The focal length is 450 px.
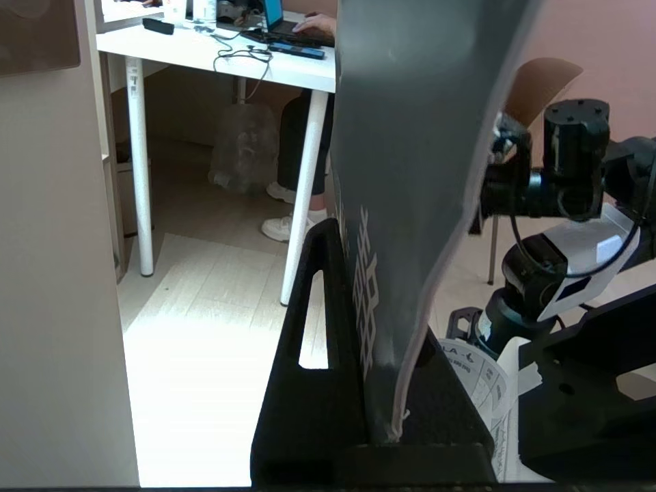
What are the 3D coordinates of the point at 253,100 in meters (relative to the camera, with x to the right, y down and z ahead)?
(-0.322, -0.627, 1.909)

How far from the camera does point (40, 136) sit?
12.59 inches

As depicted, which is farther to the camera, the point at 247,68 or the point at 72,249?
the point at 247,68

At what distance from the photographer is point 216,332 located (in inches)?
50.78

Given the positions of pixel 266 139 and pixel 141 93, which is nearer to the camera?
pixel 141 93

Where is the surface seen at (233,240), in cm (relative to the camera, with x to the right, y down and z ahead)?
(-35.9, -1.7, 167.2)

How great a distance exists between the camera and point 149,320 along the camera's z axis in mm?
1262

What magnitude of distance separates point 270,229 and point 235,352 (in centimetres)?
60.8

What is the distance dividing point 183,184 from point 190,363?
39.02 inches

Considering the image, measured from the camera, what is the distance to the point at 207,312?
1347 millimetres

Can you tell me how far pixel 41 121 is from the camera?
0.32 m

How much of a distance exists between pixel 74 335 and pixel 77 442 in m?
0.15

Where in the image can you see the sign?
[411,136]

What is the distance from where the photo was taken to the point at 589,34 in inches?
71.99

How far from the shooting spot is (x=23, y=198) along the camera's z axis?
32.3 centimetres

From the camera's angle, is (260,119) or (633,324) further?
(260,119)

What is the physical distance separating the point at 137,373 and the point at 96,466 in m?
0.62

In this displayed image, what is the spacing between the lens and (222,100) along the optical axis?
82.41 inches
